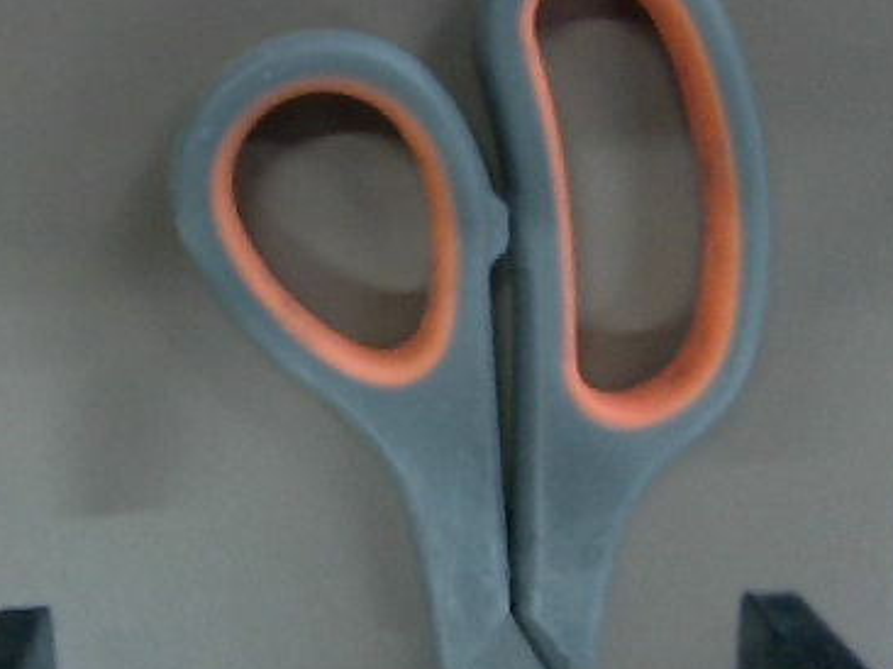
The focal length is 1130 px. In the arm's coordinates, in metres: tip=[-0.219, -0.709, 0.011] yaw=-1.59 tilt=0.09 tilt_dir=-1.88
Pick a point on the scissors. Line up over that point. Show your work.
Scissors: pixel (457, 413)
Spot straight below the gripper: (381, 600)
Gap right in the picture ≈ 0.009 m
Gap up in the picture ≈ 0.032 m
Picture right, in the arm's axes = (cos(yaw), sin(yaw)) = (cos(-1.59), sin(-1.59)) = (-0.019, -1.000)
Picture up, in the arm's axes = (-sin(yaw), cos(yaw)) = (1.000, -0.019)
Move = gap right × picture right + gap up × picture up = 0.009 × (-0.019, -1.000) + 0.032 × (1.000, -0.019) = (0.032, -0.010) m
Goal = tip + move = (-0.219, -0.709) + (0.032, -0.010) = (-0.187, -0.719) m
Distance to move = √(0.032² + (-0.010)²) = 0.034 m
Lined up already (within 0.02 m)? 0.034 ≥ 0.02, so no
